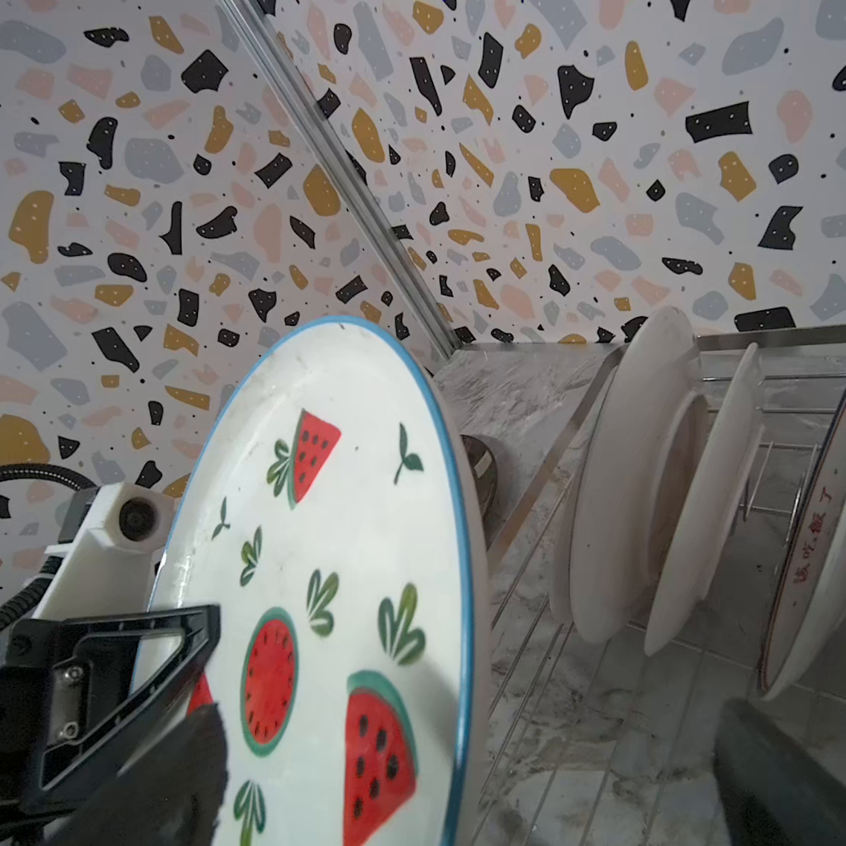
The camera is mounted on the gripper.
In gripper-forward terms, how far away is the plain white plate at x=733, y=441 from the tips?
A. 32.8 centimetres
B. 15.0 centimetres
B

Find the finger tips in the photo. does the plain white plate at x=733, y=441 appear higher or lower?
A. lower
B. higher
B

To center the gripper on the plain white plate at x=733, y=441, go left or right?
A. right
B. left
A

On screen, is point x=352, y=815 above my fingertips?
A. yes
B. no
B

